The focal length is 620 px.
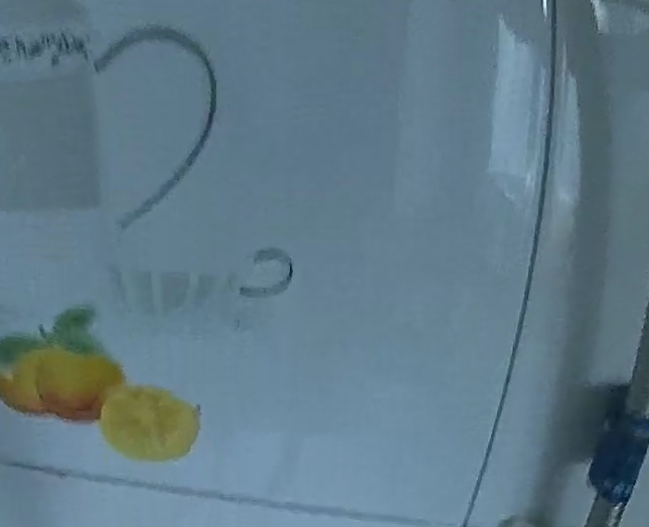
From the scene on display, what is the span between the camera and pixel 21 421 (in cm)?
25.5

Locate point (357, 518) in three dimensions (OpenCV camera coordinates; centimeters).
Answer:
(1.9, 11.6, 27.2)

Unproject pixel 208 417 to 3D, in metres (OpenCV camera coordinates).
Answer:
(-0.050, 0.067, 0.259)

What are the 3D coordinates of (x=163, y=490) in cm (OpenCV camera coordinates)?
(-7.3, 10.4, 26.5)

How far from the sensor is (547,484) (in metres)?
0.273

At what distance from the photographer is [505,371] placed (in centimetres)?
26.2

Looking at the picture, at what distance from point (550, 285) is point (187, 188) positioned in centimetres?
15.6

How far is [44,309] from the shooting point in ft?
0.808

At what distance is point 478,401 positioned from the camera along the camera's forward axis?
10.38 inches

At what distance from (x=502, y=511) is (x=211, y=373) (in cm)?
15.4

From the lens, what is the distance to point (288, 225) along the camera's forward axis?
0.246 m

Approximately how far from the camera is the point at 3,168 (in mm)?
234

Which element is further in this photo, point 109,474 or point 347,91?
point 109,474

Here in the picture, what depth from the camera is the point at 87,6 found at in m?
0.225

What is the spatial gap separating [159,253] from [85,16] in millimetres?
104

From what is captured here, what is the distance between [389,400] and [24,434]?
0.169 meters

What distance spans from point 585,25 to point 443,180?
0.099 meters

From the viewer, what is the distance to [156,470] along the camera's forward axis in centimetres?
26.3

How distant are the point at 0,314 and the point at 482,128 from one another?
220 mm

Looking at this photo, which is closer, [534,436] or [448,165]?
[448,165]
